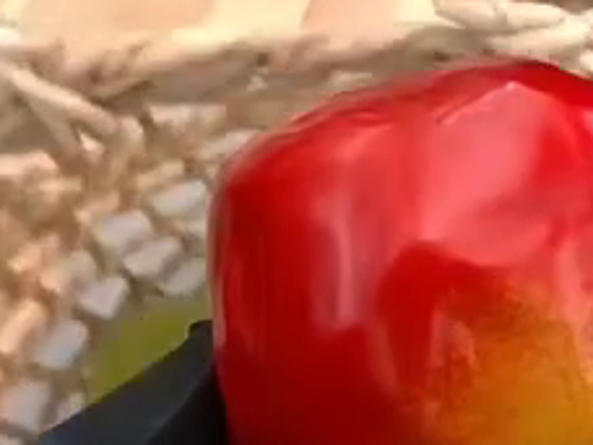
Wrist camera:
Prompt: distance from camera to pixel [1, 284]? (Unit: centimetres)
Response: It's roughly 27.4 centimetres from the lens.

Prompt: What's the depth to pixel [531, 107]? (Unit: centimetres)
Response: That's 8.1 centimetres.

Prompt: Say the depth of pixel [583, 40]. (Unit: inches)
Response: Around 6.7 inches.

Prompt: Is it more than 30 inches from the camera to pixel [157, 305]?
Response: no

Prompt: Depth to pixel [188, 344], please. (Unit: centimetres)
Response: 10.0 centimetres or so.

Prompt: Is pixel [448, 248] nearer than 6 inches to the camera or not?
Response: yes

